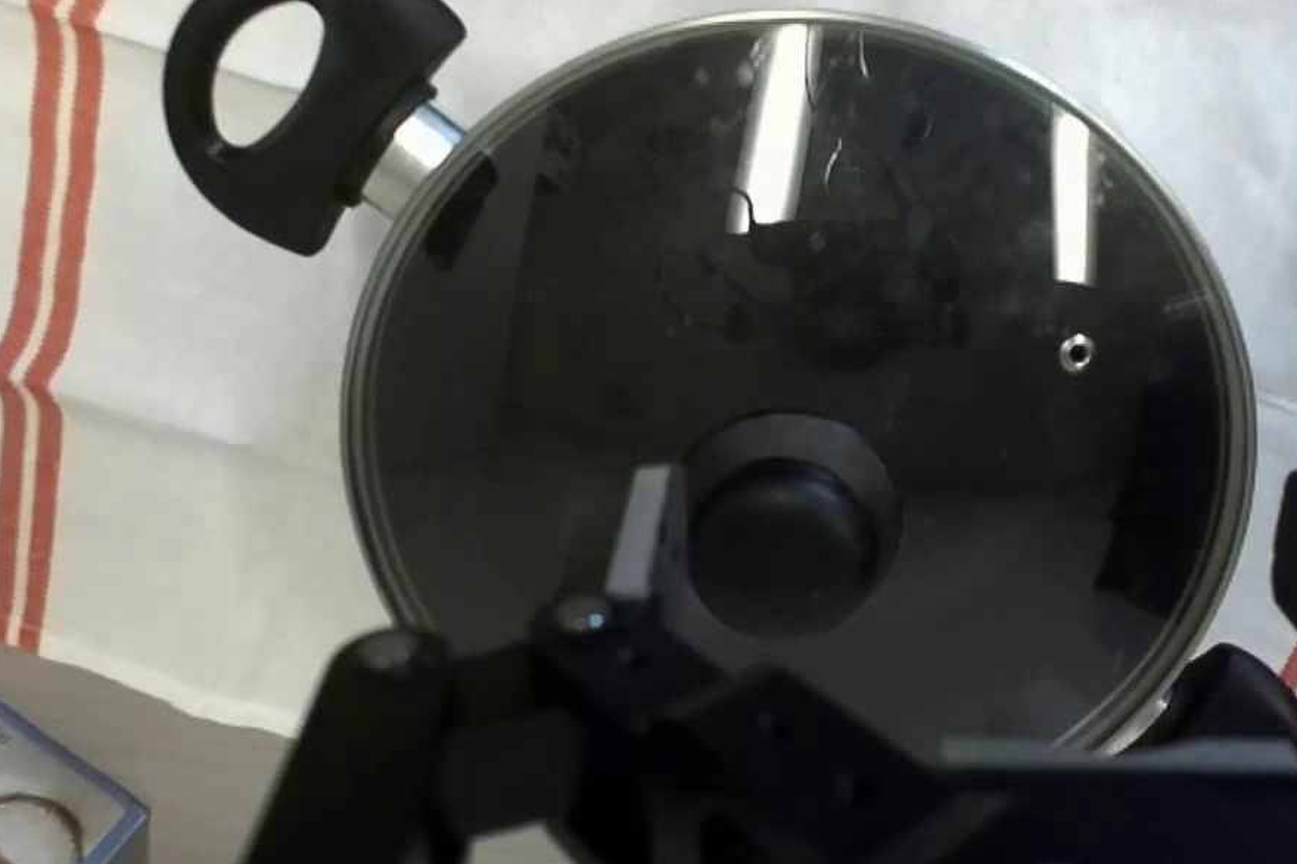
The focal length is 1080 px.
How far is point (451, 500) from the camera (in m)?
0.287
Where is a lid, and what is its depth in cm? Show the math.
Pixel: (787, 261)
Edges: (377, 271), (1250, 464)
Size in the image = sqrt((1250 - 377)^2 + (464 - 271)^2) = 894 px
Physical size: about 23.1 cm
Distance from the camera = focal length * physical size / size in the image = 1080 * 23.1 / 894 = 27.9 cm
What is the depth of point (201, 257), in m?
0.408
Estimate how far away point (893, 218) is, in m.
0.259
